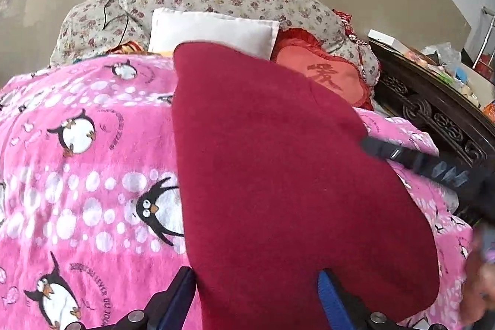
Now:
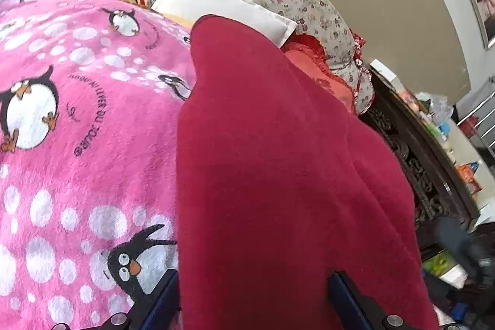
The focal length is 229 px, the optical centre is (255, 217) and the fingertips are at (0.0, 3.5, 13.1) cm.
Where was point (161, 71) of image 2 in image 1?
[160, 94]
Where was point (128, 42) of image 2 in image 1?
[131, 82]
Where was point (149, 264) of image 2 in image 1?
[164, 205]
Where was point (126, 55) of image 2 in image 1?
[132, 91]
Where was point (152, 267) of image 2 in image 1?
[166, 207]
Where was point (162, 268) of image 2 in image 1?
[173, 207]
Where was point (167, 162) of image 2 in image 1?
[168, 142]
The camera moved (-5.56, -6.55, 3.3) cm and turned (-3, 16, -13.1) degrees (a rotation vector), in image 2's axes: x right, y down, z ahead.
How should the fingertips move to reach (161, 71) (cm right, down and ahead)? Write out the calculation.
Match in image 1: (160, 94)
Lens distortion: large, but it has little effect on this depth
With the camera's turn undone = (160, 94) rotated by (3, -16, 13.1) degrees = (109, 26)
Parallax in x = 109 - 161 = -52 px
Pixels from centre = 109 - 255 = -146 px
Depth = (focal length * move right - pixels from centre * move ahead) / parallax = (229 * (-5.56) - (-146) * 3.3) / (-52) = (-1273.24 - (-481.8)) / (-52) = -791.44 / (-52) = 15.2 cm
Right of the camera ~ -7.9 cm
Down from the camera ~ -12.2 cm
From the fingertips = (right, down, depth) - fingertips = (-7.9, -12.2, 15.2) - (0.0, 3.5, 13.1) = (-7.9, -15.7, 2.1) cm
Between the fingers? no
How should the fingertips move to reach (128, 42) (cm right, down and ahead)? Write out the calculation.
Match in image 1: (131, 82)
Lens distortion: too large to triangulate
Depth ~ 13.5 cm
Right of the camera ~ -11.4 cm
Down from the camera ~ -15.6 cm
From the fingertips = (right, down, depth) - fingertips = (-11.4, -15.6, 13.5) - (0.0, 3.5, 13.1) = (-11.4, -19.1, 0.4) cm
Between the fingers? no
